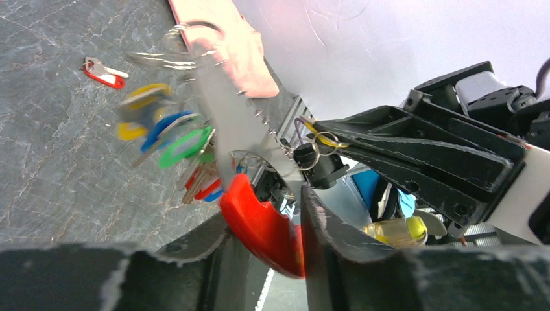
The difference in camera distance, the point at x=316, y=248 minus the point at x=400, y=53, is -59.1 centimeters.
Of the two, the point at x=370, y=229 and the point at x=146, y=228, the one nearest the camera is the point at x=146, y=228.
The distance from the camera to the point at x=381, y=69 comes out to 71.0 centimeters.
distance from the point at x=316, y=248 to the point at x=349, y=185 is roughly 85.1 centimeters
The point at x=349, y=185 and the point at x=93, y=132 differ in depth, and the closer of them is the point at x=93, y=132.
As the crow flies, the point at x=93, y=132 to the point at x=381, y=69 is 64.2 centimeters.
